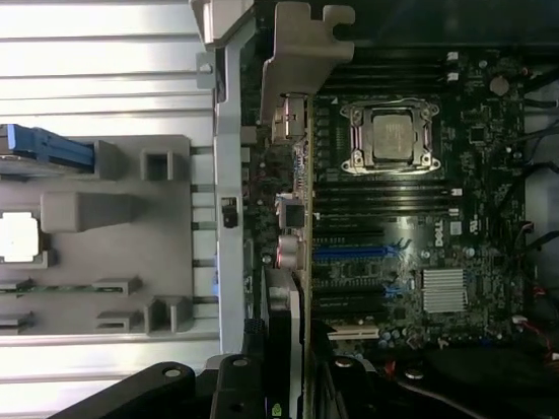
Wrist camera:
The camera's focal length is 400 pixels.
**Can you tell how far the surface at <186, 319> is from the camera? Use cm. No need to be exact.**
41cm

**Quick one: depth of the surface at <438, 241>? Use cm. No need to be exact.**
42cm

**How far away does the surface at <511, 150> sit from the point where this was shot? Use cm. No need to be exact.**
42cm

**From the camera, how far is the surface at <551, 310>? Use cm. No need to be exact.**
42cm

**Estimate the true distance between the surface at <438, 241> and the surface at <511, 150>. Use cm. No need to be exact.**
12cm

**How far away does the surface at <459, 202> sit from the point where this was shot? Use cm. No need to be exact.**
42cm

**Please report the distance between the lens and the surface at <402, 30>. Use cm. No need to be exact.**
37cm

